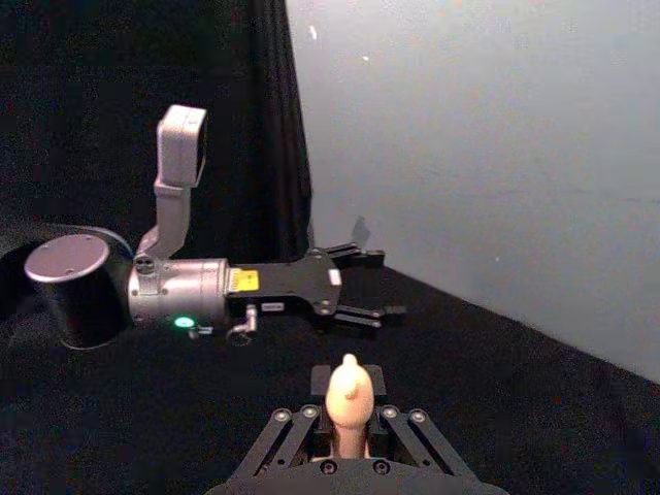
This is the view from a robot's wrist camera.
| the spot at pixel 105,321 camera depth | 32.3 centimeters. |
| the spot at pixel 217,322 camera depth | 34.2 centimeters. |
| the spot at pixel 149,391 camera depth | 45.7 centimeters. |
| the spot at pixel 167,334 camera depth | 57.3 centimeters. |
